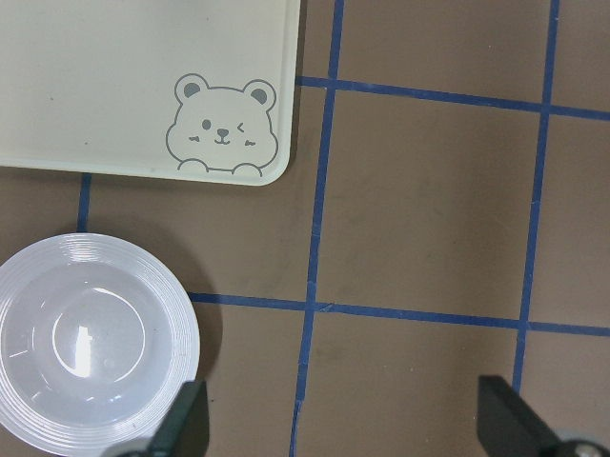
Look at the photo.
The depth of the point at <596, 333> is 49 cm.
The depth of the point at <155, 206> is 46 cm.
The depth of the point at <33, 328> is 45 cm.
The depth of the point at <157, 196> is 46 cm.
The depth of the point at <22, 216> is 46 cm.
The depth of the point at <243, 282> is 47 cm.
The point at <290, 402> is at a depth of 48 cm.
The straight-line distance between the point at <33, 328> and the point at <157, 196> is 18 cm.
